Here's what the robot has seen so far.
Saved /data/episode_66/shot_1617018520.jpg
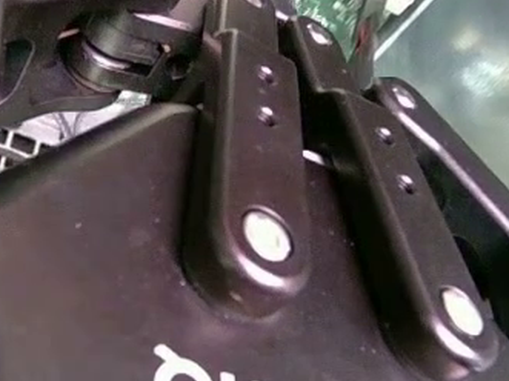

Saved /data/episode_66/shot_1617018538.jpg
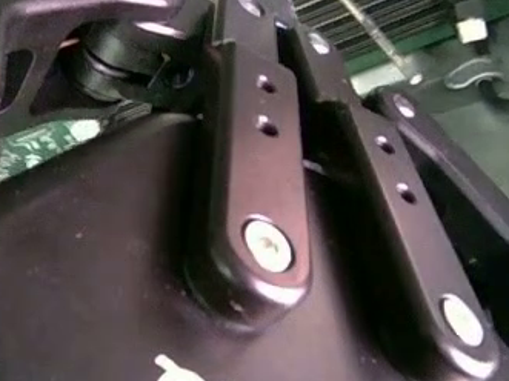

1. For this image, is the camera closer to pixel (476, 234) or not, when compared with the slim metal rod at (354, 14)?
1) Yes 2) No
1)
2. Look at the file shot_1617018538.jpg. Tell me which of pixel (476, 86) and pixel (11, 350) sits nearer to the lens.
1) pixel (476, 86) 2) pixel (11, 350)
2)
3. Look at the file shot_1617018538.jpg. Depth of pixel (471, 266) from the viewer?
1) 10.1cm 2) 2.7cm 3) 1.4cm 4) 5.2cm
1)
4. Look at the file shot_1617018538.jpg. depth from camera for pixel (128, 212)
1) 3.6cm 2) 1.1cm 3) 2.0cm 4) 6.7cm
4)
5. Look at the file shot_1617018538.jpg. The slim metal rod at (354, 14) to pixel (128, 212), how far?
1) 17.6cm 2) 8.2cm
1)
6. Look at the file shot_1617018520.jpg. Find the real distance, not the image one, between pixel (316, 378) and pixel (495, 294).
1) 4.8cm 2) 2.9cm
1)
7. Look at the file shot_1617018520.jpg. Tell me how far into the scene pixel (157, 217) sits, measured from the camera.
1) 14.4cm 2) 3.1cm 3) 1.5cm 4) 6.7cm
4)
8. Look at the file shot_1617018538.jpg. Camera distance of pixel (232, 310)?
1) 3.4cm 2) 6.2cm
2)
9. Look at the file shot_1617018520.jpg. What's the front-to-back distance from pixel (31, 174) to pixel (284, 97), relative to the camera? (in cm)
2.7cm.
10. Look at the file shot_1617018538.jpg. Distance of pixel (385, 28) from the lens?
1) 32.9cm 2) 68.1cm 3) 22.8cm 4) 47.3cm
3)
